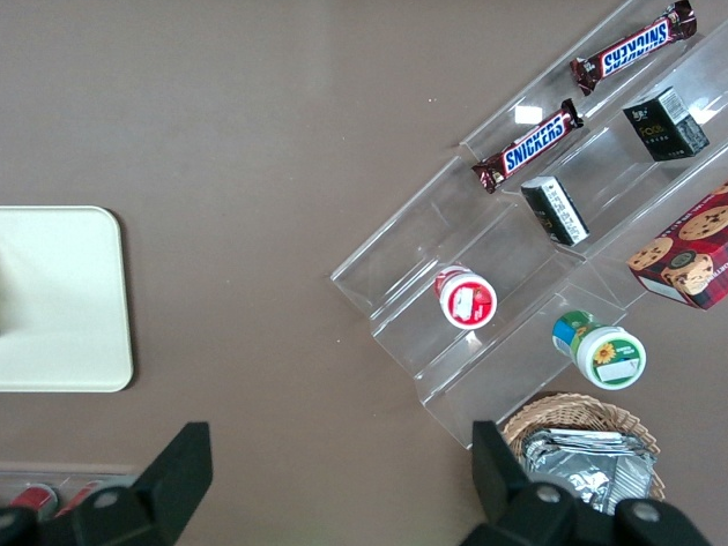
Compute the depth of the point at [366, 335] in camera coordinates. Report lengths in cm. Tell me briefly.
Roughly 63 cm.

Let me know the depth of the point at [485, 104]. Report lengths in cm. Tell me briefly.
57 cm.

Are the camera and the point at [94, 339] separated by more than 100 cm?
no

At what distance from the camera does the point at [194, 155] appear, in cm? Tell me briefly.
The camera is 60 cm from the point at [194, 155].

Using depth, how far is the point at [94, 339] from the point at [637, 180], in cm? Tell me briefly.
My estimate is 75 cm.

